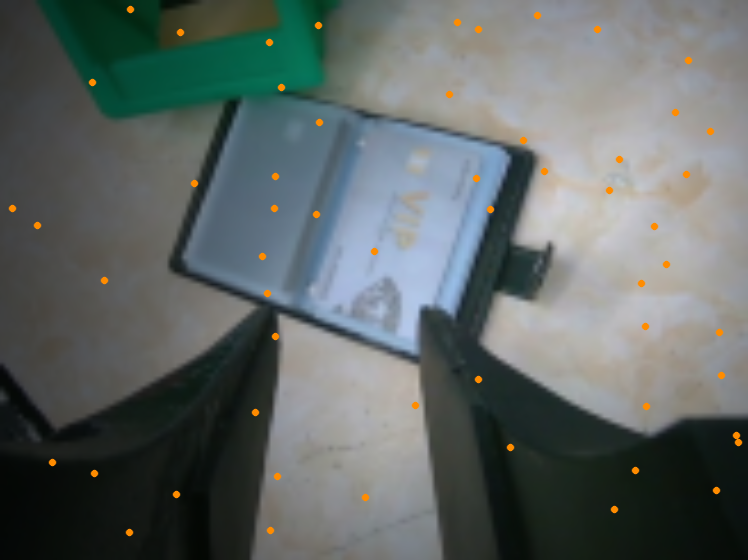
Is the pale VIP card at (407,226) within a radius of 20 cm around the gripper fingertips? yep
